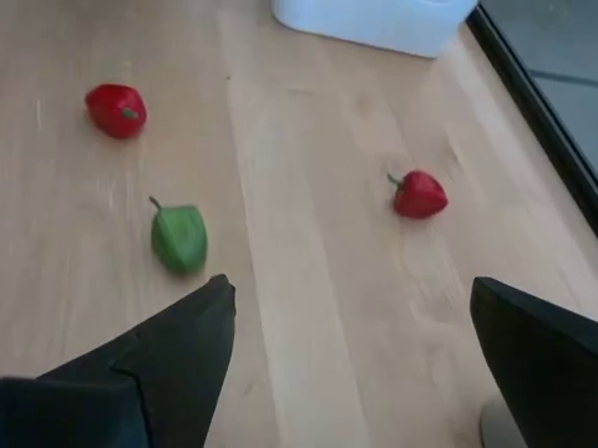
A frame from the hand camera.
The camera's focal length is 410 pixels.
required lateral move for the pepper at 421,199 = Right
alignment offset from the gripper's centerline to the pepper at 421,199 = 6.0cm to the right, 2.6cm down
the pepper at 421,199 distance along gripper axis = 17.2cm
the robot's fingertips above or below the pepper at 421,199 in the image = Below
